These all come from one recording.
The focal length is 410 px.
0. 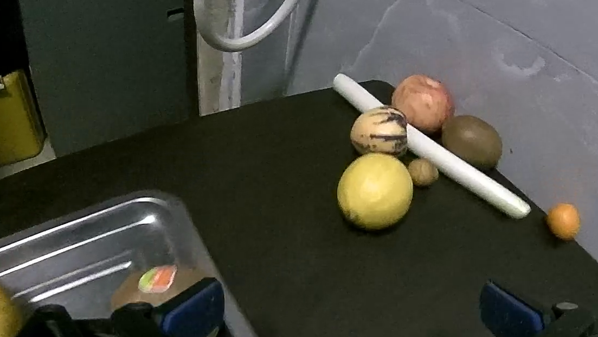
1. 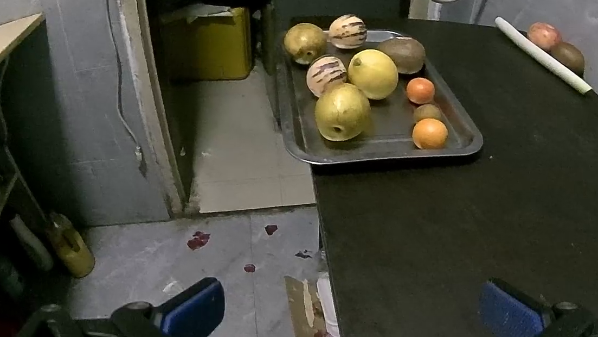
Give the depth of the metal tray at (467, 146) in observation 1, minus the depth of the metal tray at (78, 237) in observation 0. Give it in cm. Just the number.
15.3
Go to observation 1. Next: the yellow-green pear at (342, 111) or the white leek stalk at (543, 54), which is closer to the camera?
yellow-green pear
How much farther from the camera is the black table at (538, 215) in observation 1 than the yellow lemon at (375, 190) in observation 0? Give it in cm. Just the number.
7.1
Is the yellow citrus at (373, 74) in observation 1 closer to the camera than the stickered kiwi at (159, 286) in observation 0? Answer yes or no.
no
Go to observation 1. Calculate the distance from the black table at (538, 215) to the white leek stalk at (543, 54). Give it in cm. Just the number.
36.9
